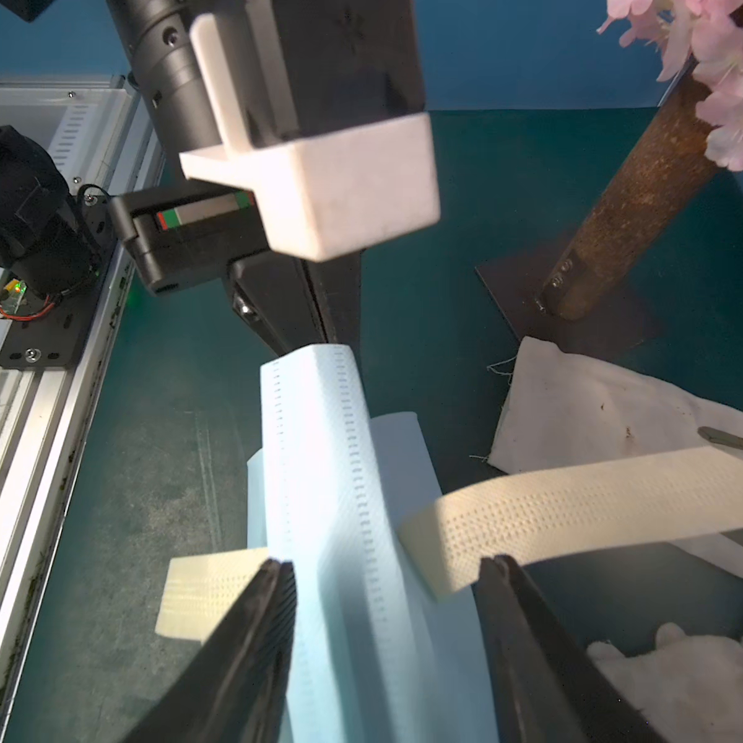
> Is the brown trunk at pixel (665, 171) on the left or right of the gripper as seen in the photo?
right
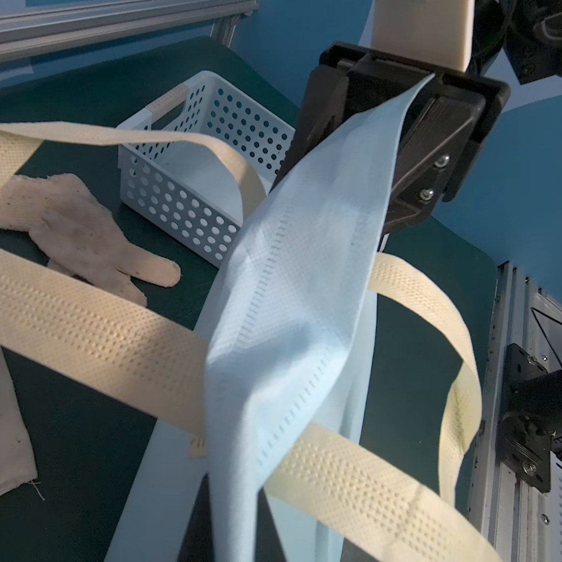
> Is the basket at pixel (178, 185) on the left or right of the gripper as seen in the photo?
left
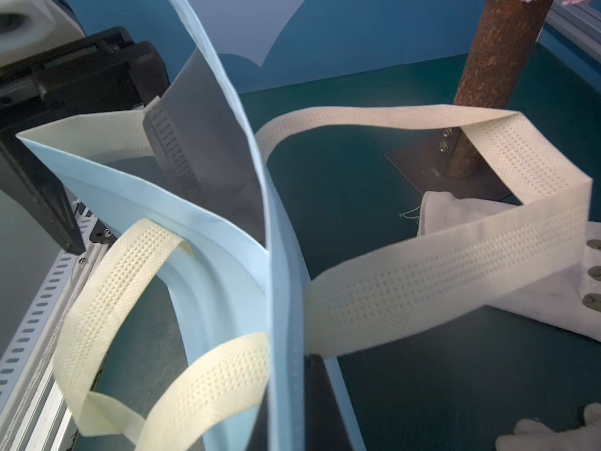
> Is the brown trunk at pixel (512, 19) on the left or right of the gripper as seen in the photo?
right
